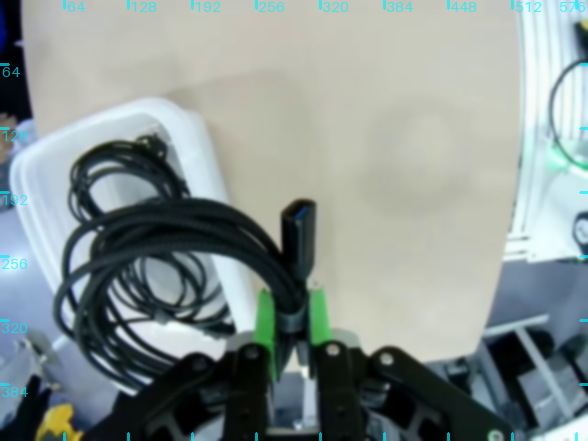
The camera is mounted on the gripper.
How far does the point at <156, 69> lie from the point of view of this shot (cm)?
30.6 centimetres
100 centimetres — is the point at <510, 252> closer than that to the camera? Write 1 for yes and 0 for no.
1
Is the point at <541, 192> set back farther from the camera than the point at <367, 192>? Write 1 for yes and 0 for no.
1
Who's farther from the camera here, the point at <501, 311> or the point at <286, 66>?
The point at <501, 311>
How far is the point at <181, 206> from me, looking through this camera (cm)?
12.4 centimetres
